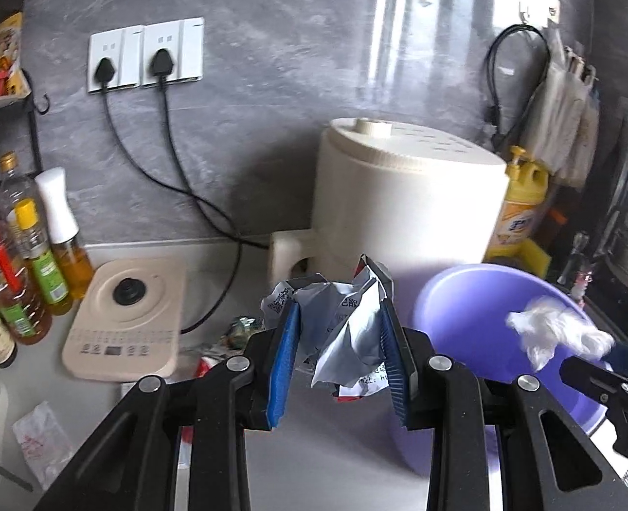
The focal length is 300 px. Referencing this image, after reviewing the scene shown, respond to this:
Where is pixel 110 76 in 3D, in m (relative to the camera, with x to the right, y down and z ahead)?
(-0.282, -0.230, 0.279)

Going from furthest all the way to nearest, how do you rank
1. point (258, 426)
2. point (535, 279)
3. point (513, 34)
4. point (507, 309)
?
point (513, 34), point (507, 309), point (535, 279), point (258, 426)

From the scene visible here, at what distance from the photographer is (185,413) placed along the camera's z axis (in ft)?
0.224

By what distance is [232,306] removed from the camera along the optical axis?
426 mm

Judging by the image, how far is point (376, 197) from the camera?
248 mm

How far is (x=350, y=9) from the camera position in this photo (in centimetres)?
31.2

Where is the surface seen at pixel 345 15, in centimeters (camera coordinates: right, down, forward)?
(3.8, -33.1, 31.7)

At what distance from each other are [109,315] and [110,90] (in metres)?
0.311

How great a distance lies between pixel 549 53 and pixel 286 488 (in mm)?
809

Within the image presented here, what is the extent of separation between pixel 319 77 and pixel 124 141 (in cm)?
29.9

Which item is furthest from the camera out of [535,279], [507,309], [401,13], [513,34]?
[513,34]

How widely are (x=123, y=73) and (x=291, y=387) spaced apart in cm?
45.6

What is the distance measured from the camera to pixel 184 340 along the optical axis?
36.0cm

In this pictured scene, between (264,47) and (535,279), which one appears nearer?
(535,279)

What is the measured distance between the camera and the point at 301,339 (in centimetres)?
12.3

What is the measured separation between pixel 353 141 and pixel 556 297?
0.257m

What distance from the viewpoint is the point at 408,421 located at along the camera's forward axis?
68 mm

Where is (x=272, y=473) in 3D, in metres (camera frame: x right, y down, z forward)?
(-0.045, 0.215, 0.236)

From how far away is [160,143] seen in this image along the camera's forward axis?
36.8 centimetres

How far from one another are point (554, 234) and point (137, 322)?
856mm

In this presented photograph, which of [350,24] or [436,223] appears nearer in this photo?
[436,223]

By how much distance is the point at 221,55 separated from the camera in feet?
1.048

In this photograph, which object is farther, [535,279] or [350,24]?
[350,24]
